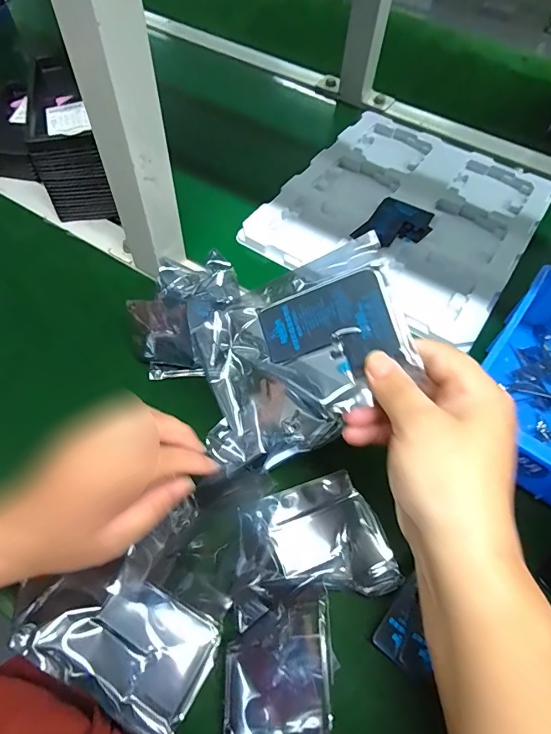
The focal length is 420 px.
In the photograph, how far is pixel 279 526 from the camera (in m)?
0.306

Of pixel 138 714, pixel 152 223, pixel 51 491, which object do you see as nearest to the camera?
pixel 51 491

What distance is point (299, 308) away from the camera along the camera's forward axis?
0.256 m

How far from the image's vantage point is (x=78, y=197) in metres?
0.471

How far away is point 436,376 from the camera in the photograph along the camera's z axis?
221mm

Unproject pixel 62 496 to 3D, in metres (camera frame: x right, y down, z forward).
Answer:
(-0.114, 0.070, 0.216)

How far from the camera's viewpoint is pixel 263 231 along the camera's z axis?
493 millimetres

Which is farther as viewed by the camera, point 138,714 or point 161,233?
point 161,233

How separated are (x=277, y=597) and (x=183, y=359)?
213 mm

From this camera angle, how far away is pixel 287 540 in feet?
0.987

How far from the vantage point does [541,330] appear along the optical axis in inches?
16.99

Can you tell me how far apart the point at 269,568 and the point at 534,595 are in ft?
0.573

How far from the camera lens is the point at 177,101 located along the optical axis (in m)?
0.577

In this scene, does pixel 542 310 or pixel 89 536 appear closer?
pixel 89 536

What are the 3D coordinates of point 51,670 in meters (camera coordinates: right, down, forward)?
(-0.140, 0.189, 0.243)

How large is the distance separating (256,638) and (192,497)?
106mm

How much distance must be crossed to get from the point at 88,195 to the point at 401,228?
0.353 meters

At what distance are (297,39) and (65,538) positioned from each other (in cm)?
98.0

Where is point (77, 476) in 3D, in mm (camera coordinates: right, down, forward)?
(-106, 59, 217)

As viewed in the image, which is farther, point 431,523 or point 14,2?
point 14,2

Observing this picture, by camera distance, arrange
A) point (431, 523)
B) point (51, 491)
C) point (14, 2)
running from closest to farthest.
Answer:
point (431, 523), point (51, 491), point (14, 2)

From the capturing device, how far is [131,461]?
22.7 centimetres

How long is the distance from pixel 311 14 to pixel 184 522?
97.1 cm
